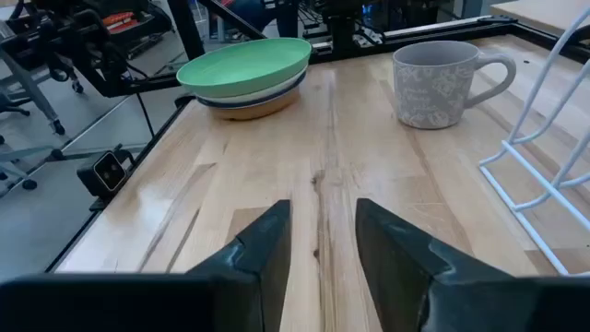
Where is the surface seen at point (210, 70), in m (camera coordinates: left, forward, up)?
(0.166, 0.595, 0.191)

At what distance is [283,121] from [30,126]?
3.141m

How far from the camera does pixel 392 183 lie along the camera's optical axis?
338 mm

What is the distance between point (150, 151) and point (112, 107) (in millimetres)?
2891

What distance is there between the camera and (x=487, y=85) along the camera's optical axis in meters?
0.482

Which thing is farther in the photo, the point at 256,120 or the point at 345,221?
the point at 256,120

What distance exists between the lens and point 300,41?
1.840 ft

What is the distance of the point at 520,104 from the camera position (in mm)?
424

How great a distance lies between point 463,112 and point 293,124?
0.814 feet

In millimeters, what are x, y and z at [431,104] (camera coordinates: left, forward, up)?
(-184, 396, 82)

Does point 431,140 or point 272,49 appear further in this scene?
point 272,49

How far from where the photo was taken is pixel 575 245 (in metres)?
0.240

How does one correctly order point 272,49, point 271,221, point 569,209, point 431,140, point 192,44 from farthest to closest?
1. point 192,44
2. point 272,49
3. point 431,140
4. point 569,209
5. point 271,221

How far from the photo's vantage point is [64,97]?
2.872m

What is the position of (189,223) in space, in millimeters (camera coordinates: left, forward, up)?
(120, 342, -66)

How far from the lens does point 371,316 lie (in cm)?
22.5

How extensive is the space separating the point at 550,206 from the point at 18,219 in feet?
8.028

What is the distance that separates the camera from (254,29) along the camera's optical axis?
2.278 feet

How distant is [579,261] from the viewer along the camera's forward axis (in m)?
0.230

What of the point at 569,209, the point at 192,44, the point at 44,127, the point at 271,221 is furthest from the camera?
the point at 44,127

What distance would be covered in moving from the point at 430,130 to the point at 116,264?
0.417 metres

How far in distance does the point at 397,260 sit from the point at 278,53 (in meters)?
0.577

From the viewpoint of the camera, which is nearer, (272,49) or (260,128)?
(260,128)
